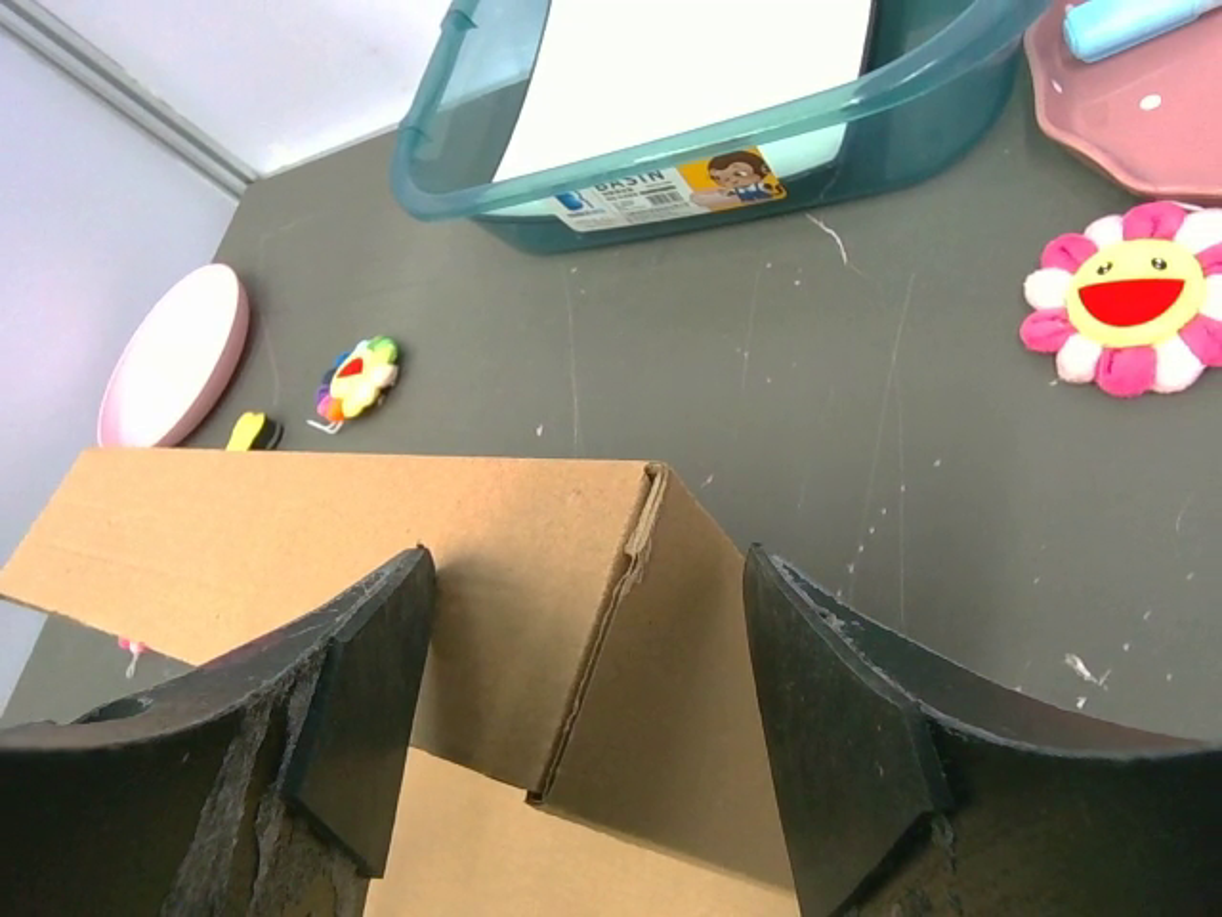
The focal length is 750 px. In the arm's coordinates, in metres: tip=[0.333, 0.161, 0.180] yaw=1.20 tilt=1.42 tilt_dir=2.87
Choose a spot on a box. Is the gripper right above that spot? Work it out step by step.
Box: pixel (587, 677)
Where the gripper would land: (592, 566)
Offset right in the image: about 0.008 m
Offset up in the image: about -0.025 m
Image right, in the arm's axes = (cos(yaw), sin(yaw)) = (cos(1.20), sin(1.20)) = (0.362, 0.932)
Image up, in the arm's axes = (-sin(yaw), cos(yaw)) = (-0.932, 0.362)
Move = offset right * image right + offset up * image up = 0.008 * (0.362, 0.932) + (-0.025) * (-0.932, 0.362) = (0.026, -0.002) m
New position = tip + move = (0.333, 0.161) + (0.026, -0.002) = (0.359, 0.159) m
Length of the move = sqrt(0.026^2 + (-0.002)^2) = 0.026 m
Lined up (within 0.02 m)? 0.026 >= 0.02, so no
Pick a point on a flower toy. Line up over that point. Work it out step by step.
Flower toy: pixel (363, 373)
Where the gripper would land: (592, 566)
Offset right in the image: about -0.276 m
Offset up in the image: about 0.244 m
Image right, in the arm's axes = (cos(yaw), sin(yaw)) = (cos(1.20), sin(1.20)) = (0.362, 0.932)
Image up, in the arm's axes = (-sin(yaw), cos(yaw)) = (-0.932, 0.362)
Move = offset right * image right + offset up * image up = -0.276 * (0.362, 0.932) + 0.244 * (-0.932, 0.362) = (-0.327, -0.169) m
New position = tip + move = (0.333, 0.161) + (-0.327, -0.169) = (0.006, -0.008) m
Length of the move = sqrt((-0.327)^2 + (-0.169)^2) = 0.368 m
Lined up before the move (within 0.02 m)? 0.368 >= 0.02, so no
